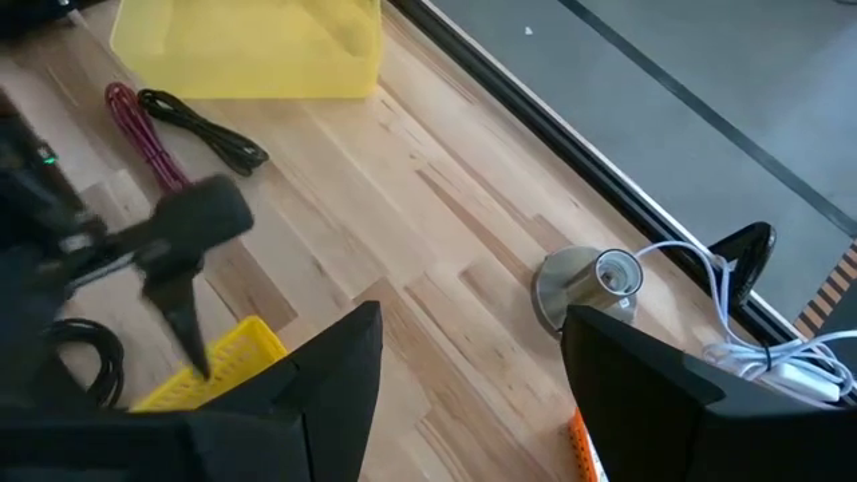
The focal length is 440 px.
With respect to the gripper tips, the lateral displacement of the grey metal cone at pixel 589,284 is 12.1 centimeters right.
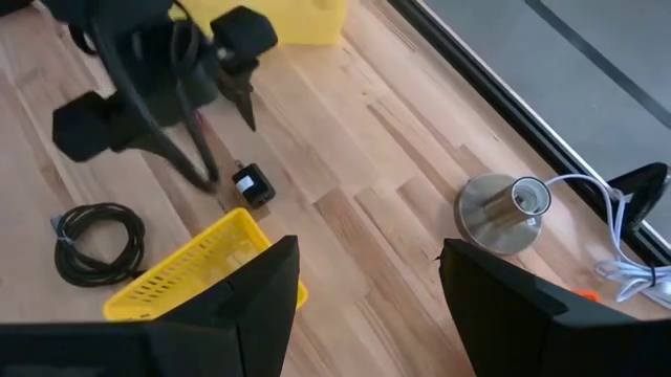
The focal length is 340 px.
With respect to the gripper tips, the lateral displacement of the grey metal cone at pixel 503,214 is 16.5 centimeters right.
